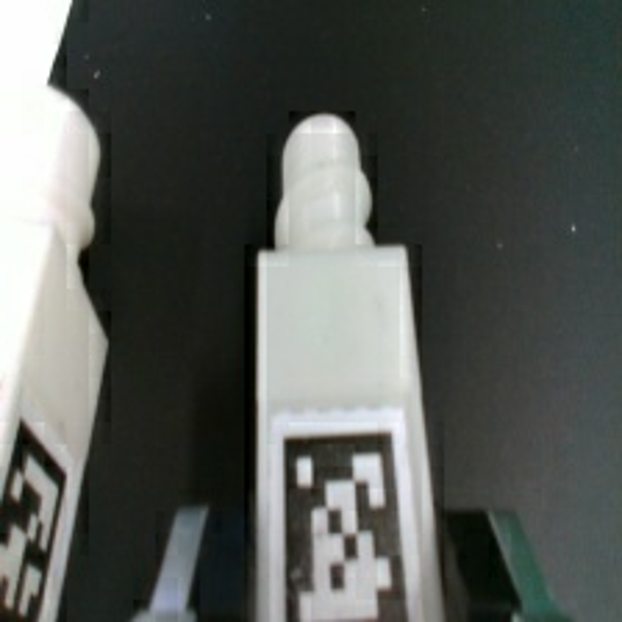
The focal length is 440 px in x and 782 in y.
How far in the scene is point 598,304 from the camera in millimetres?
125

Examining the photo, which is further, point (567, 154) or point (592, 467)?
point (567, 154)

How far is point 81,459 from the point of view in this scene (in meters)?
0.10

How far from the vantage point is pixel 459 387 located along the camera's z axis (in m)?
0.12

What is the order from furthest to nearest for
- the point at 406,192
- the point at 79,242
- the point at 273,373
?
the point at 406,192
the point at 79,242
the point at 273,373

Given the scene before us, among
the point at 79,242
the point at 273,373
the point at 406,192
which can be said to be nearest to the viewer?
the point at 273,373

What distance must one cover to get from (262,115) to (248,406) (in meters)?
0.06

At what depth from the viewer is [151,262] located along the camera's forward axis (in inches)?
4.77

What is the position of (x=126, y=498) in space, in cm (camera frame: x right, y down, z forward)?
(-4.4, 2.5, 10.3)

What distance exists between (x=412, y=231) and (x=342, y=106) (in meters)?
0.03

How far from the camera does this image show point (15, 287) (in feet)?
0.27

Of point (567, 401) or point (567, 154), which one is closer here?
point (567, 401)

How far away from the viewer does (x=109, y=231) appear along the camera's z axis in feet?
0.40

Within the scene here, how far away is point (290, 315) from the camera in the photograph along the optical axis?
77 millimetres

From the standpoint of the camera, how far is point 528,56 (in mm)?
152

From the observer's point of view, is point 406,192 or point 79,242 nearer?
point 79,242

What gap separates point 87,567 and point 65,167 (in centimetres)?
5.1

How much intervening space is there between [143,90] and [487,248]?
0.356ft

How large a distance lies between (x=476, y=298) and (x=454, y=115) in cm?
3.9

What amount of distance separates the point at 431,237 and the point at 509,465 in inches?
1.62

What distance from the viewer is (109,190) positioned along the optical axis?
0.13m

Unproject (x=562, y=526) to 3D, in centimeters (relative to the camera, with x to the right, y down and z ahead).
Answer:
(6.0, 3.0, 10.7)

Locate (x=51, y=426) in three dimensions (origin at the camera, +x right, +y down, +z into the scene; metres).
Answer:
(-0.053, 0.014, 0.089)
